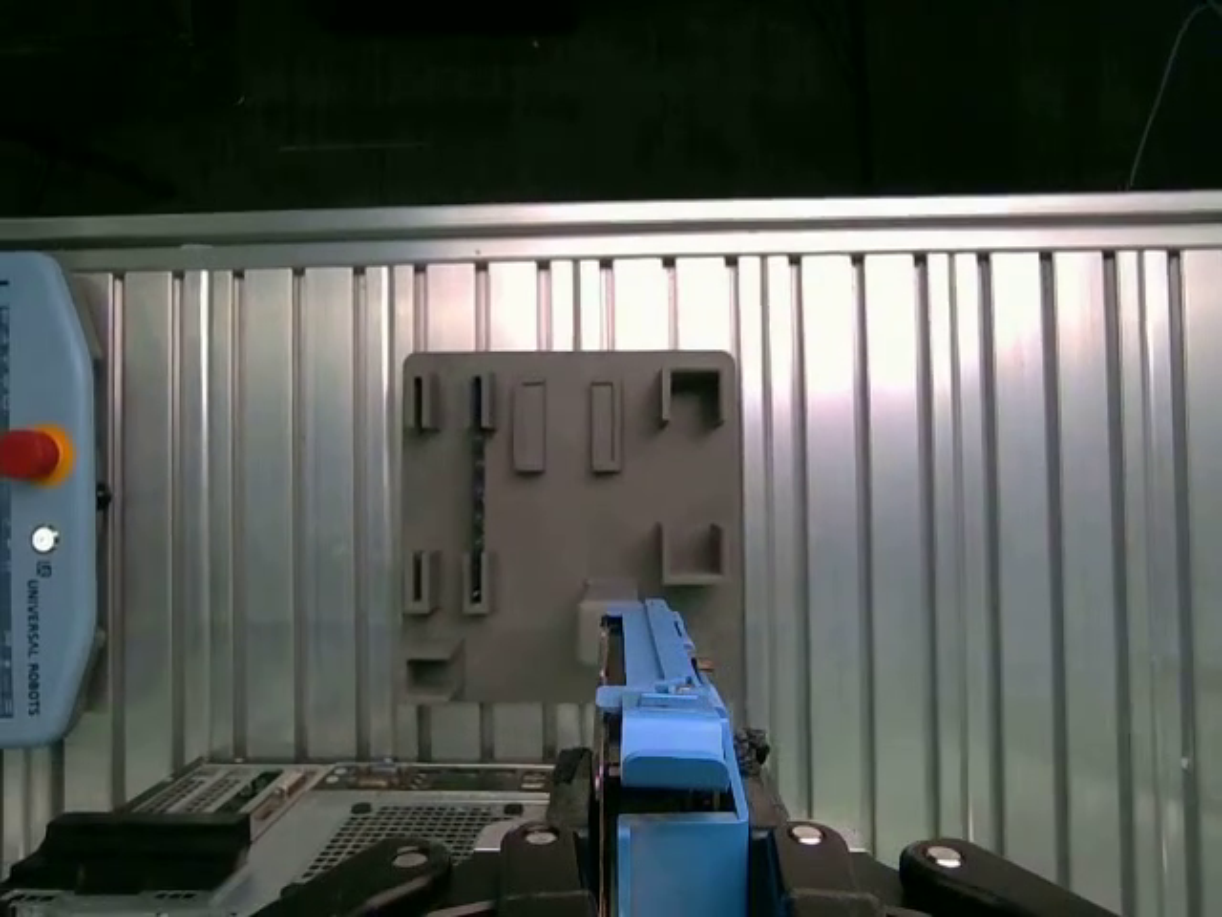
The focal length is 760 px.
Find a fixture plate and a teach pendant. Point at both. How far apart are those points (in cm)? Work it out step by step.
Fixture plate: pixel (568, 526), depth ≈ 46.7 cm
Teach pendant: pixel (41, 556), depth ≈ 44.0 cm
Offset across the image ≈ 30.9 cm
Depth offset = 46.7 − 44.0 = 2.7 cm
Straight-line distance = √(offset across the image² + depth offset²) = √(30.9² + 2.7²) = 31.0 cm
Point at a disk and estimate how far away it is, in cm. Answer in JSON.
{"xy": [661, 719], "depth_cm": 13.4}
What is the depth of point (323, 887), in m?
0.095
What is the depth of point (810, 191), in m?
1.291
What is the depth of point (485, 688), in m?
0.467
